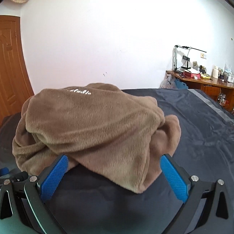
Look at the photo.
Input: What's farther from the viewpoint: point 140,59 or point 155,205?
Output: point 140,59
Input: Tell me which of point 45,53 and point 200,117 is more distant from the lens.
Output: point 45,53
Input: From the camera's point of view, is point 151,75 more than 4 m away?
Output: Nope
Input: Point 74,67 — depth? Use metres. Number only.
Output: 1.47
